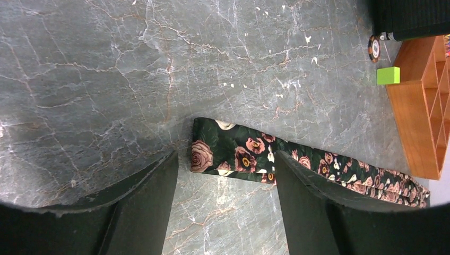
the green cube offset left or right of the fingertips: Right: 25.0 centimetres.
jaw tips to the green cube forward along the gripper's pointing direction: 20.5 centimetres.
